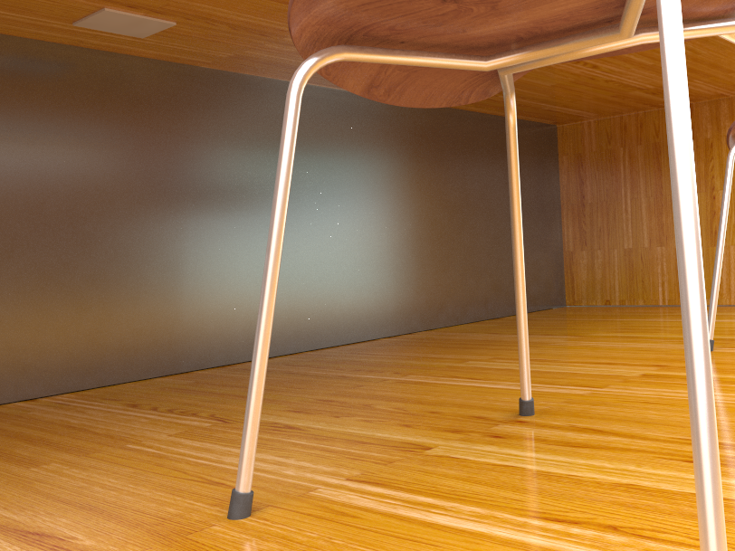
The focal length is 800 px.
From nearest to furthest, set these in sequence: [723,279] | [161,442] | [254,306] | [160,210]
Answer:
1. [161,442]
2. [160,210]
3. [254,306]
4. [723,279]

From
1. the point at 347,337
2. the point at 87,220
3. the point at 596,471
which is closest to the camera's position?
the point at 596,471

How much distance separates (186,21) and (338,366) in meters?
0.62

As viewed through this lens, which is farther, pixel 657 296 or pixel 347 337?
pixel 657 296

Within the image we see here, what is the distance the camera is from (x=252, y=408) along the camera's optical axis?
23.9 inches

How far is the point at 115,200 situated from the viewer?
1370mm

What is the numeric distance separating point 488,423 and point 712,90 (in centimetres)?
150

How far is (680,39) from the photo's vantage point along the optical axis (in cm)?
41

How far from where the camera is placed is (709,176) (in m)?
2.14

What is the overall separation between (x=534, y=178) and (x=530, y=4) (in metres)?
1.84

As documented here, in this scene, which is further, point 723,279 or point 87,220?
point 723,279

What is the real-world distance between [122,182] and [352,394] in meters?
0.57

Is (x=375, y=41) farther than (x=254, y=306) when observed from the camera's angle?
No

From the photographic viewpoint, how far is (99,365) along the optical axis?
1.34m

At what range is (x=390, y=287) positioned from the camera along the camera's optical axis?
1868 mm

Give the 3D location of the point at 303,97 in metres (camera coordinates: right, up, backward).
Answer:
(-0.13, 0.37, -1.69)

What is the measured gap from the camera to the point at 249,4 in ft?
3.79

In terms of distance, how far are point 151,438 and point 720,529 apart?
0.69m

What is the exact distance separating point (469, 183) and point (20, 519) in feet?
5.32

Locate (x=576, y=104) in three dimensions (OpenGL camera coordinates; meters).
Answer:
(0.55, 0.45, -2.10)

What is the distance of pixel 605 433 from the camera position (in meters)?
0.79

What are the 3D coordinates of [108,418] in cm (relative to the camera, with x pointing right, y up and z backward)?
(-34, -19, -106)

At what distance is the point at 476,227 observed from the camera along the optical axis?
2.12 m
